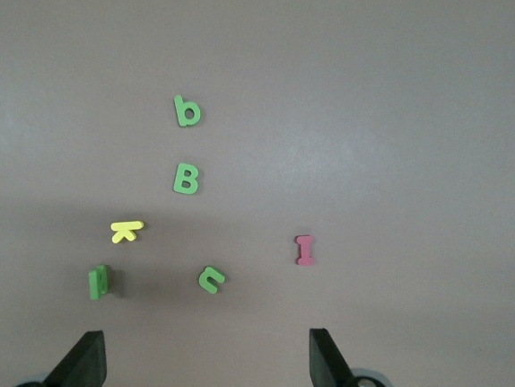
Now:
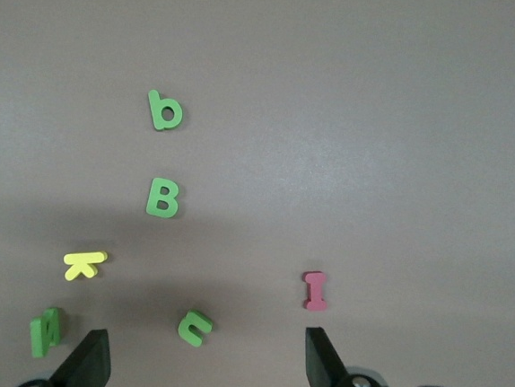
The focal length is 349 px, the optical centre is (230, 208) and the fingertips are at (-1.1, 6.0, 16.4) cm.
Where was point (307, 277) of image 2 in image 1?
[298, 239]
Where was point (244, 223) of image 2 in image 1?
[249, 198]
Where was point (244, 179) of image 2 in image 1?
[248, 163]
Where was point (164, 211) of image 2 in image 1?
[187, 189]
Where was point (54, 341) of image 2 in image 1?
[104, 290]
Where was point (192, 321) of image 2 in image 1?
[209, 273]
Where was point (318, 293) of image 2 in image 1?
[306, 251]
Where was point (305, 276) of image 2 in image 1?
[297, 238]
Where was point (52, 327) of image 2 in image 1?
[103, 279]
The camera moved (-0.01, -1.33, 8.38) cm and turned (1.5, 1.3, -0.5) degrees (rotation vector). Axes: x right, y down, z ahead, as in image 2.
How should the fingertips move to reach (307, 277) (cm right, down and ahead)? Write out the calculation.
In image 1: (298, 239)
Lens distortion: small
With the camera's turn undone = (298, 239) rotated by (-1.5, -1.3, 0.5) degrees = (290, 249)
Parallax in y = 249 - 277 = -28 px
Pixels from centre = 249 - 208 = 41 px
Depth = (focal length * move down - pixels from centre * move ahead) / parallax = (349 * (-1.33) - 41 * 8.38) / (-28) = (-464.17 - 343.58) / (-28) = -807.75 / (-28) = 28.8 cm
Right of the camera = (x - centre x) * depth / focal length = (307 - 230) * 28.8 / 349 = 6.4 cm
Down from the camera = (y - centre y) * depth / focal length = (277 - 208) * 28.8 / 349 = 5.7 cm
From the fingertips = (right, down, depth) - fingertips = (6.4, 5.7, 28.8) - (-1.1, 6.0, 16.4) = (7.5, -0.3, 12.4) cm
Between the fingers? no
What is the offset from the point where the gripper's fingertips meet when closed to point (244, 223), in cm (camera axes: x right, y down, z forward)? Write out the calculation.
In image 1: (249, 198)
Lens distortion: small
With the camera's turn undone = (249, 198) rotated by (-1.5, -1.3, 0.5) degrees = (241, 207)
Parallax in y = 207 - 223 = -16 px
Pixels from centre = 207 - 208 = -1 px
Depth = (focal length * move down - pixels from centre * move ahead) / parallax = (349 * (-1.33) - (-1) * 8.38) / (-16) = (-464.17 - (-8.38)) / (-16) = -455.79 / (-16) = 28.5 cm
Right of the camera = (x - centre x) * depth / focal length = (244 - 230) * 28.5 / 349 = 1.1 cm
Down from the camera = (y - centre y) * depth / focal length = (223 - 208) * 28.5 / 349 = 1.2 cm
From the fingertips = (right, down, depth) - fingertips = (1.1, 1.2, 28.5) - (-1.1, 6.0, 16.4) = (2.2, -4.8, 12.1) cm
Between the fingers? no
